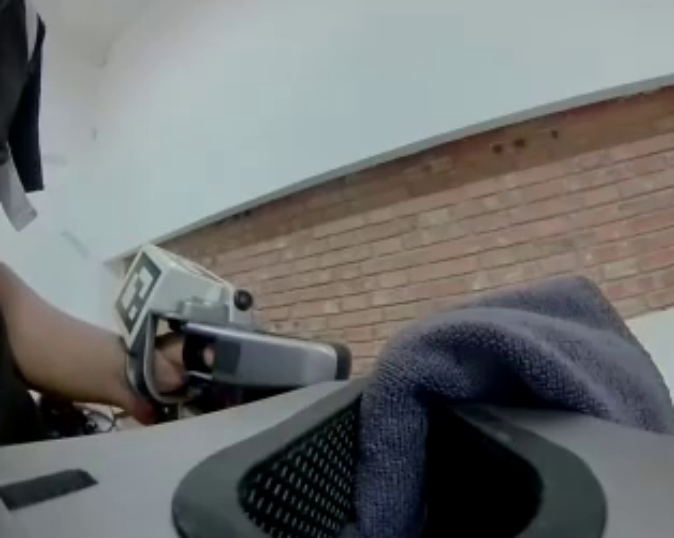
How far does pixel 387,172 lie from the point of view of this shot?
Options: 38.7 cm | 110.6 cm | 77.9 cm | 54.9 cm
110.6 cm
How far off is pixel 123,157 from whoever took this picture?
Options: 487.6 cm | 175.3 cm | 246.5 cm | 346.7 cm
175.3 cm
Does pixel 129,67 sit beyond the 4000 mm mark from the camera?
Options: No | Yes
No
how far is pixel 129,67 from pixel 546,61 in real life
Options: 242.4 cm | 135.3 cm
242.4 cm
